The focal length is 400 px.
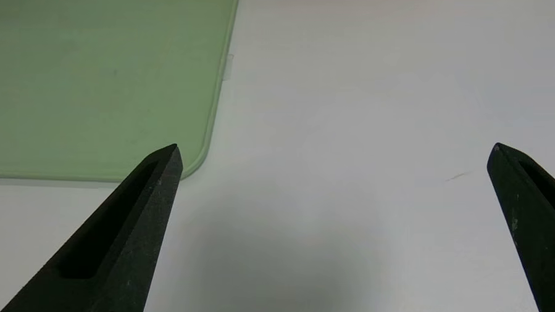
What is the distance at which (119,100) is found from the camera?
374 millimetres

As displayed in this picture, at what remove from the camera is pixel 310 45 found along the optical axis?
38.3 centimetres

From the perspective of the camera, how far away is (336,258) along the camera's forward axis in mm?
285

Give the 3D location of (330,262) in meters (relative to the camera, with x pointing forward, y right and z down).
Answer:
(0.284, 0.039, 0.077)

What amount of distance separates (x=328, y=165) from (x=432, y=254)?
0.103 meters

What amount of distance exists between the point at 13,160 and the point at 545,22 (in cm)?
49.5

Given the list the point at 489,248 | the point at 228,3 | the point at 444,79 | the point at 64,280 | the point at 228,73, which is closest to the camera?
the point at 64,280

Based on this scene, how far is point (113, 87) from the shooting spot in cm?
38.3

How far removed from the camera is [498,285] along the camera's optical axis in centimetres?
26.2

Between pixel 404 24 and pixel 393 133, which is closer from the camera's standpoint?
pixel 393 133

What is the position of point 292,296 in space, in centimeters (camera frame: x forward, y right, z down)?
(27.6, 1.1, 9.9)

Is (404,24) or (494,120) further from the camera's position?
(404,24)

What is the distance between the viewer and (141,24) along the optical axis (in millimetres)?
417

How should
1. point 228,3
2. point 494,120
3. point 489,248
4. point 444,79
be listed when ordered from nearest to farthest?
1. point 489,248
2. point 494,120
3. point 444,79
4. point 228,3

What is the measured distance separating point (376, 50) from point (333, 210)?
0.163 meters

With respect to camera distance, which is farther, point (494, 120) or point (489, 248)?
point (494, 120)

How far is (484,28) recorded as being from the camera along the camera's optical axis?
0.369m

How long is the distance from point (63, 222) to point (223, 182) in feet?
0.430

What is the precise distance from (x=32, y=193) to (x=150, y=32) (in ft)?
0.610

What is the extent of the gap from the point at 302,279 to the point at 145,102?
0.212 m

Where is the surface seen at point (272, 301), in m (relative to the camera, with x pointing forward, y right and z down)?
(0.277, -0.003, 0.102)

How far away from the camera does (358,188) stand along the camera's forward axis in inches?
12.14

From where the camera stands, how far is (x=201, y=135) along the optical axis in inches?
13.60
